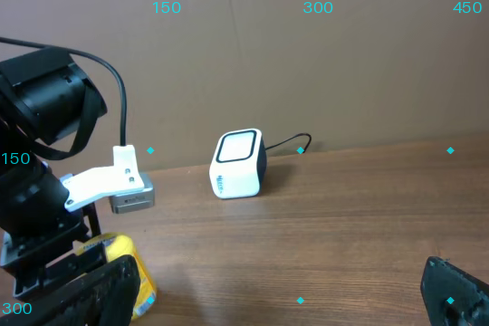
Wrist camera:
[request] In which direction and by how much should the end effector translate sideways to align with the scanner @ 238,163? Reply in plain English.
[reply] Best guess: 7.7 centimetres to the left.
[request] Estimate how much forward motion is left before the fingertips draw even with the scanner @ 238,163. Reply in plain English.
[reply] Roughly 39.6 centimetres ahead of the tips.
